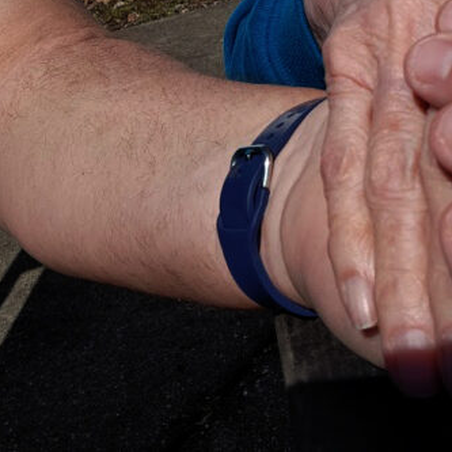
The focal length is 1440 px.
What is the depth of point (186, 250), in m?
0.519
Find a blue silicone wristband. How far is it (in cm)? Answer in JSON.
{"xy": [253, 209], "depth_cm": 48.2}
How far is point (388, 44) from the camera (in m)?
0.428
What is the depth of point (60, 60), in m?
0.612
